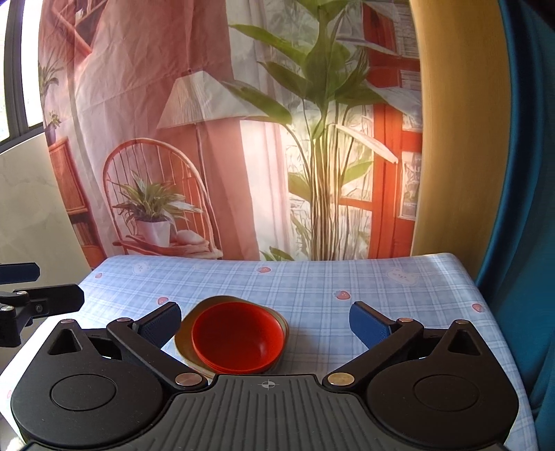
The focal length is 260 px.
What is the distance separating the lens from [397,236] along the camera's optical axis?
540 millimetres

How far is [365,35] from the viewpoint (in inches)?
14.01

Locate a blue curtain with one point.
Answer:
(520, 173)

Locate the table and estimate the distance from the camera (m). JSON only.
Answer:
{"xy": [381, 284], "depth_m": 0.463}

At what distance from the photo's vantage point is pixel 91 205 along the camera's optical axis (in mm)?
800

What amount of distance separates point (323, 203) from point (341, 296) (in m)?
0.220

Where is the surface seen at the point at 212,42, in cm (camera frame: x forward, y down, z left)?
(43.3, -43.3, 11.4)

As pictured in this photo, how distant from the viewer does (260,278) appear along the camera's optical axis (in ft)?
1.758

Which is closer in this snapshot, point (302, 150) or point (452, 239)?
point (302, 150)

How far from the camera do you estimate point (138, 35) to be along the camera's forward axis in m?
0.445

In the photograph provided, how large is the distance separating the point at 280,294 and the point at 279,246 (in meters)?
0.203

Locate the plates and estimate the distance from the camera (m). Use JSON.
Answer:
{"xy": [183, 338], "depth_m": 0.341}

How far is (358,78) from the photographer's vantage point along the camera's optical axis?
409mm

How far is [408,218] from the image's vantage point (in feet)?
1.691

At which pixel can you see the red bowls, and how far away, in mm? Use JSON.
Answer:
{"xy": [238, 341], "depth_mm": 359}

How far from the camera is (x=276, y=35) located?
1.315 ft

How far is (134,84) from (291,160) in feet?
1.510

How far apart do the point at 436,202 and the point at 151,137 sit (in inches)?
29.15

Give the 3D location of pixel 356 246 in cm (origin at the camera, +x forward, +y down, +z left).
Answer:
(59.2, 0.9, -21.5)

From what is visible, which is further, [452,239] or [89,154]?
[89,154]

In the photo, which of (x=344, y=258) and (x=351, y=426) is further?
(x=344, y=258)
